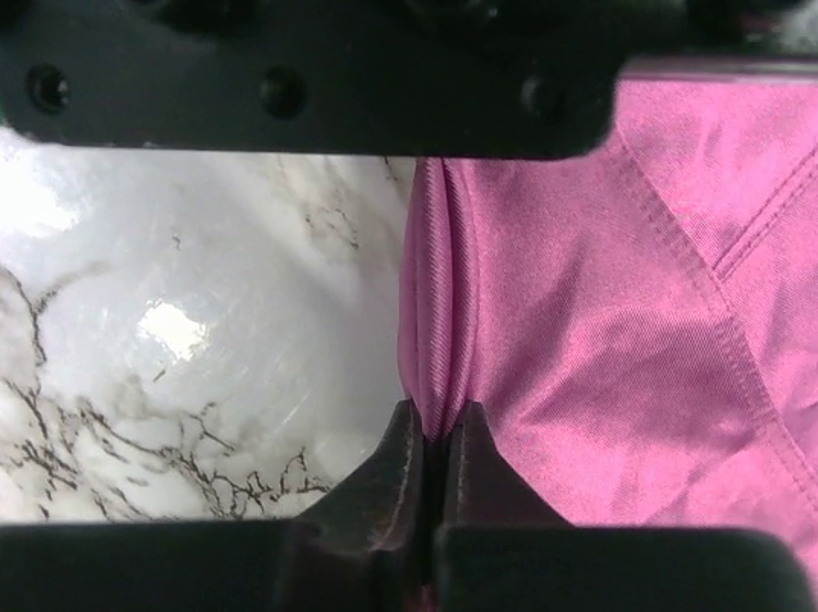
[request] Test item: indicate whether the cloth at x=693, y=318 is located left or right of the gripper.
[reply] right
